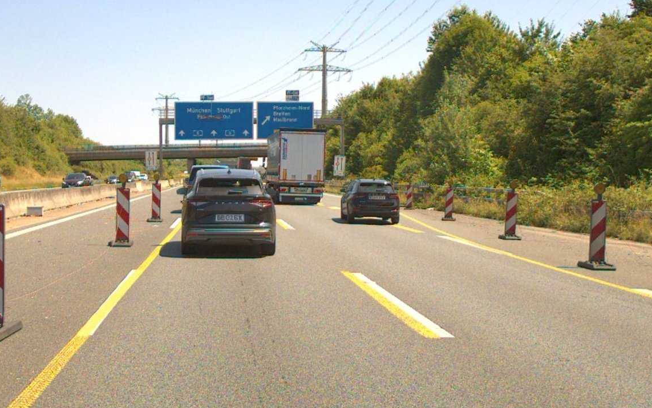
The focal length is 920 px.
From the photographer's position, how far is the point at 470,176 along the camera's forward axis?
47280 mm

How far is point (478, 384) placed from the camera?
7052mm

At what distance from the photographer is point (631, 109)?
119ft

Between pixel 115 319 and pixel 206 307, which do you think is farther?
pixel 206 307

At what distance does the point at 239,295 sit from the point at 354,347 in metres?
3.58

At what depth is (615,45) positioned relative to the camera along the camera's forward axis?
40.8 meters

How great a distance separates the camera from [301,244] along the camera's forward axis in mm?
20720

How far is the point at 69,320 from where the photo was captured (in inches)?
359

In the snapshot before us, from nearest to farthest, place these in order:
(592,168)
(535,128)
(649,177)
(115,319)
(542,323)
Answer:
(115,319) → (542,323) → (649,177) → (592,168) → (535,128)

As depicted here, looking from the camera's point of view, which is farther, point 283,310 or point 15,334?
point 283,310

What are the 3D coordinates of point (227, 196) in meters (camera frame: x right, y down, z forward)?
(-1.78, -0.14, 16.55)

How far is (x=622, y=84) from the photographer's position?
39353 mm

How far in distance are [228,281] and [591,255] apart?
9606mm

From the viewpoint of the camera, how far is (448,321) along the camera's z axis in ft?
33.1

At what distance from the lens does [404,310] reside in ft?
35.2

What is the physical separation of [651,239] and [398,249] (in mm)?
8492

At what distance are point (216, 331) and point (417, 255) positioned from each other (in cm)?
1021

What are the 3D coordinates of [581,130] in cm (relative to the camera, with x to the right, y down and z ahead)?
(1097, -301, 4042)

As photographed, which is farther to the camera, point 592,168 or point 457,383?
point 592,168

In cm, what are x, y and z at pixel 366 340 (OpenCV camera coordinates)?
(38, 122, 877)

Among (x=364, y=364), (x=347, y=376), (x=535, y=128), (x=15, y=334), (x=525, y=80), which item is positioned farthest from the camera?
(x=525, y=80)

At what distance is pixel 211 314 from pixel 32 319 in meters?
1.90

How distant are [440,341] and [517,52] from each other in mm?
55442
